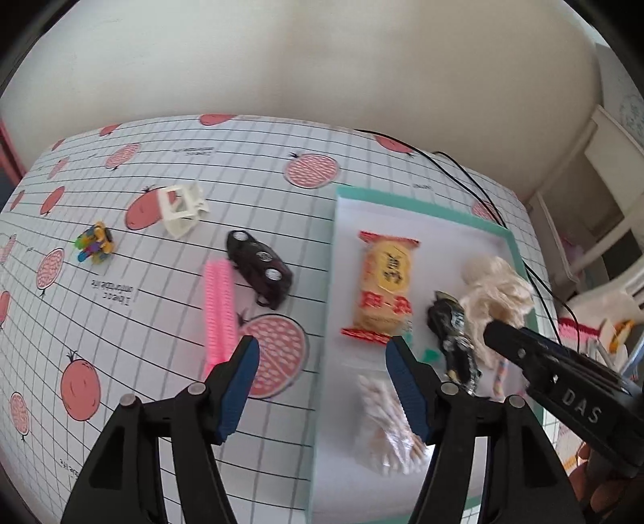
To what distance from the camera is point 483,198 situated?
309 millimetres

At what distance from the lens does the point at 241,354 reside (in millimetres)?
96

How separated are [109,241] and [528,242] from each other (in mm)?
558

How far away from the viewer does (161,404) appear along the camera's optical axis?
0.212 ft

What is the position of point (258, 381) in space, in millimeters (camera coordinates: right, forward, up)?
(-47, 170, -78)

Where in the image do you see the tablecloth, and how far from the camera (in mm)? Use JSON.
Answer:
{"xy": [160, 322], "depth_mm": 178}

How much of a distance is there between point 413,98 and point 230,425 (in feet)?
1.54

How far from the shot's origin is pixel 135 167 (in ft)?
0.85

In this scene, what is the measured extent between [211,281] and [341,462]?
0.17 m

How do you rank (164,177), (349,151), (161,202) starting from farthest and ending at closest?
(349,151), (164,177), (161,202)

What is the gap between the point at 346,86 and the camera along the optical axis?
1.064 feet

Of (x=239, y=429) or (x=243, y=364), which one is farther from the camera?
(x=239, y=429)

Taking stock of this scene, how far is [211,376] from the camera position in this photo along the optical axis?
3.17 inches

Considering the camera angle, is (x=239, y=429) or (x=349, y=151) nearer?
(x=239, y=429)

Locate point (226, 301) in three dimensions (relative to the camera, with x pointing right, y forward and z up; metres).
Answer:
(-0.069, 0.172, -0.018)

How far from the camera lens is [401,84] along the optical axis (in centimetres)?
29.9

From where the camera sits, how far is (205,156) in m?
0.27
